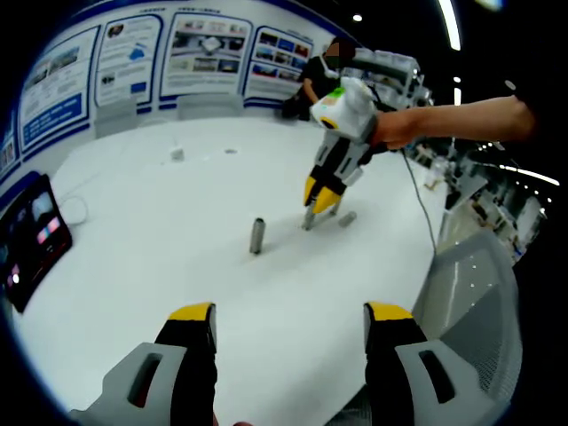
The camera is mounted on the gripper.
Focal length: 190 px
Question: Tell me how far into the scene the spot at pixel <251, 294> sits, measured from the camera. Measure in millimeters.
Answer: roughly 209 millimeters

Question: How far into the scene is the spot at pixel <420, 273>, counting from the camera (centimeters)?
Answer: roughly 28.7 centimeters

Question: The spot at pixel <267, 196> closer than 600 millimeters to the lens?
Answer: yes

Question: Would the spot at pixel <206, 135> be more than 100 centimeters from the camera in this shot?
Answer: no

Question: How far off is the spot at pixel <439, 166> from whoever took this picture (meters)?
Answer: roughly 0.710 meters

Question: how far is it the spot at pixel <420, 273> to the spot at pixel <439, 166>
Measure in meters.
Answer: roughly 0.773 meters

